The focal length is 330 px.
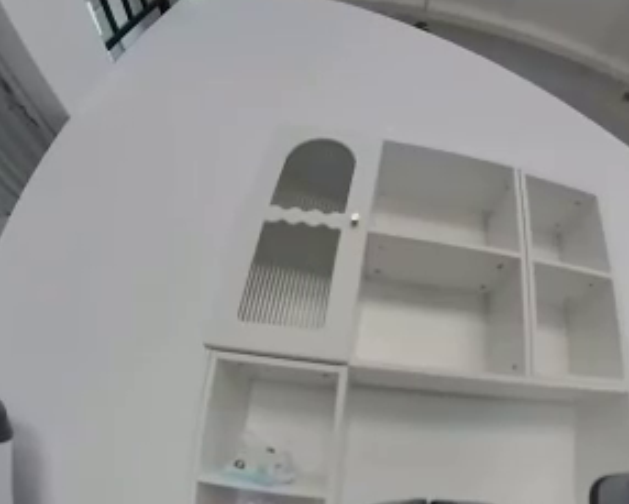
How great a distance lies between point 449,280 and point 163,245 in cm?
91.1

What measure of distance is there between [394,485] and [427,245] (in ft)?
2.045

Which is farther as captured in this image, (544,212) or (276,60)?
(276,60)

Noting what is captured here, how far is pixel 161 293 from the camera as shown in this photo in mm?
1035

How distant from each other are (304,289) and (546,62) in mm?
5243

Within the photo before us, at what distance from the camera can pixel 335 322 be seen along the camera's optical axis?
2.196 ft

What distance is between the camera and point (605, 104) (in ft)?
11.788

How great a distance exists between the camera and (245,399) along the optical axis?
2.708ft

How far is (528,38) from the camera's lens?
3.772 m

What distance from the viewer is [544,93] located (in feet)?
4.965

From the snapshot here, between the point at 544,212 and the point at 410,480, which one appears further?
the point at 544,212

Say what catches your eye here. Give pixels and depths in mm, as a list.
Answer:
- pack (254, 465): 570 mm

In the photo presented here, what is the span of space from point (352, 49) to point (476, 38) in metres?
3.503

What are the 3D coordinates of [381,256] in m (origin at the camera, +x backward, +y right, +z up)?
(-0.870, 0.173, -0.009)

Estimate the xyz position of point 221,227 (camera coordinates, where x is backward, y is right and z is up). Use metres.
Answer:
(-1.127, -0.300, 0.081)

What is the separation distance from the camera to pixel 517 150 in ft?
4.078

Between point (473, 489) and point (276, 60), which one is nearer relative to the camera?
point (473, 489)

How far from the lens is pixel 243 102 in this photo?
1.470 meters
